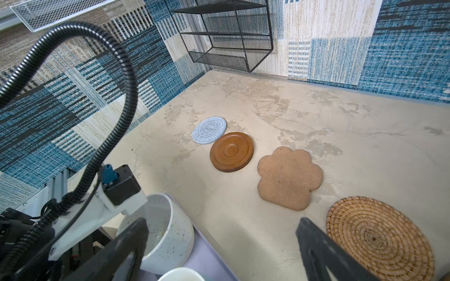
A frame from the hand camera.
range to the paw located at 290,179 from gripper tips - 0.243 m
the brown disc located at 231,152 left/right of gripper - Right
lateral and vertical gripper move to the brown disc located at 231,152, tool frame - Right by 0.027 m, down by 0.115 m
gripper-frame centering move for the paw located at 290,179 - Right by 0.131 m, down by 0.111 m
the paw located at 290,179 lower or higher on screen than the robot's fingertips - Higher
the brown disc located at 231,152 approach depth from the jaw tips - 0.269 m
